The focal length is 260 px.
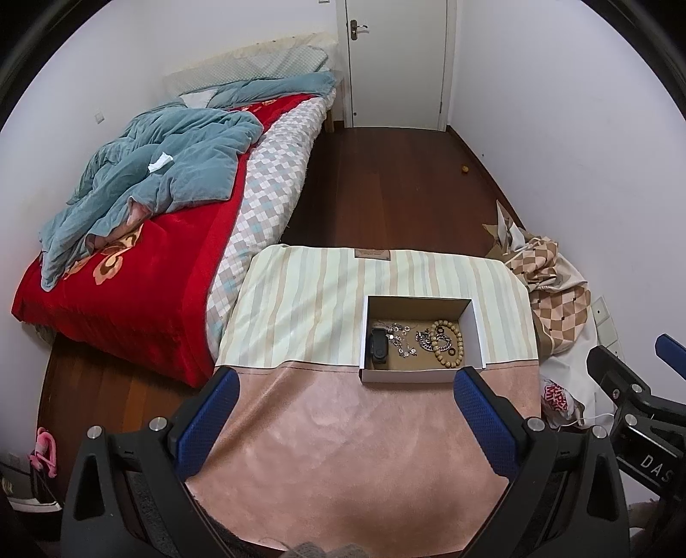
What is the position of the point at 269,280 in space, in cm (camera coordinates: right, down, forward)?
(-15.3, -2.1, 51.6)

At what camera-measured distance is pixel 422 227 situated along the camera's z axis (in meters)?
1.257

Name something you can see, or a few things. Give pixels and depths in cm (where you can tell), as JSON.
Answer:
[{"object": "wooden bead bracelet", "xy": [448, 349]}, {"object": "white door", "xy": [397, 60]}, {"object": "silver chain bracelet", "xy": [422, 340]}, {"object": "cloth-covered table", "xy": [343, 429], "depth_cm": 35.8}, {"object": "bed", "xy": [142, 241], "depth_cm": 55.6}, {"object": "shallow white cardboard box", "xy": [407, 374], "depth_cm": 34.9}]

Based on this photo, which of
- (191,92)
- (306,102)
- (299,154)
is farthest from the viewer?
(191,92)

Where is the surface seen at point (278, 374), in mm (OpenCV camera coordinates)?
(-104, 131, 390)

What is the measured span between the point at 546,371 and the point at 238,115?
146.1 centimetres

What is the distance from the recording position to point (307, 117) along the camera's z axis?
3.530ft

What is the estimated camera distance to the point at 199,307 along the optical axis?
0.442 metres

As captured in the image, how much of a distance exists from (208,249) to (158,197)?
33.6 cm

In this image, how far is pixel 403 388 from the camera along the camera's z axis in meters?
0.390

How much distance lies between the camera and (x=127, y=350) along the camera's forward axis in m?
0.540

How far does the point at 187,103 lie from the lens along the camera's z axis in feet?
4.590

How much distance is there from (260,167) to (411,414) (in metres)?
0.788

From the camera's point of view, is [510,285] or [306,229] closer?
[510,285]

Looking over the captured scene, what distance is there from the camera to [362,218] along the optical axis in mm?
1302

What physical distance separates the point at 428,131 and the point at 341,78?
0.937 meters

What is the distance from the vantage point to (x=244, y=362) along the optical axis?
0.418m

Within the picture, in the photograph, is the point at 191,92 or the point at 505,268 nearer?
the point at 505,268
